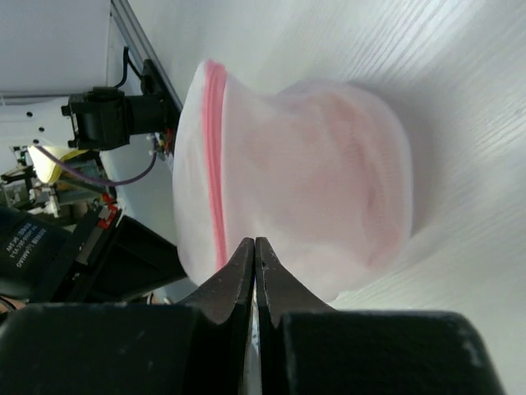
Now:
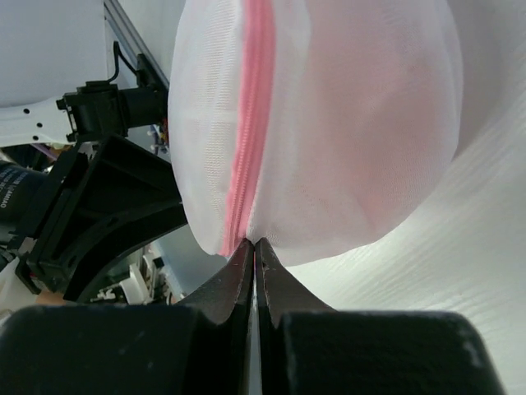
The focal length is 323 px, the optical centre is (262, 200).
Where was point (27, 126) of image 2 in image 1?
[29, 129]
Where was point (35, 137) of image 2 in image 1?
[36, 141]
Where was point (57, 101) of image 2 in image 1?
[62, 107]
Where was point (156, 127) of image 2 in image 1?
[157, 133]
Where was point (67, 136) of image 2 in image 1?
[69, 142]
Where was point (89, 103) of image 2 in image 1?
[94, 112]
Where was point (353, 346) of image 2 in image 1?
on the gripper
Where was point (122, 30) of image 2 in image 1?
[129, 31]
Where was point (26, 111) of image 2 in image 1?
[29, 114]
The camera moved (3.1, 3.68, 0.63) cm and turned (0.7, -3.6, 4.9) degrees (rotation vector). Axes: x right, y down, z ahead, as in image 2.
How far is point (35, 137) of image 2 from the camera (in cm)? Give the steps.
Same point in image 1: (36, 141)
Lens distortion: small
With the camera's turn undone = (36, 141) rotated by (-0.7, 3.6, -4.9) degrees = (62, 165)
Shift in y = 165 − 137 = 28 px
Pixels from centre = 165 − 200 = -35 px
Depth = (focal length × move down − pixels from centre × move ahead) ÷ shift = (323 × 3.68 − (-35) × 0.63) ÷ 28 = (1188.64 − (-22.05)) ÷ 28 = 1210.69 ÷ 28 = 43.2 cm
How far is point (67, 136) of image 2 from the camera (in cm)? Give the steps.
Same point in image 1: (69, 142)
Lens distortion: small
With the camera's turn undone = (69, 142) rotated by (-0.7, 3.6, -4.9) degrees = (92, 163)
Shift in y = 163 − 136 = 27 px
Pixels from centre = 163 − 200 = -37 px
Depth = (focal length × move down − pixels from centre × move ahead) ÷ shift = (323 × 3.68 − (-37) × 0.63) ÷ 27 = (1188.64 − (-23.31)) ÷ 27 = 1211.95 ÷ 27 = 44.9 cm
